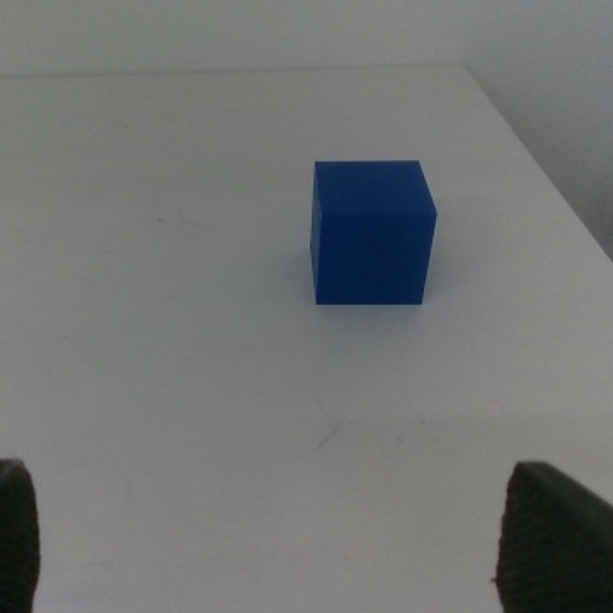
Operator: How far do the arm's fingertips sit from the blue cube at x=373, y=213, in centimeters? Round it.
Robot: Around 24 cm to the blue cube at x=373, y=213.
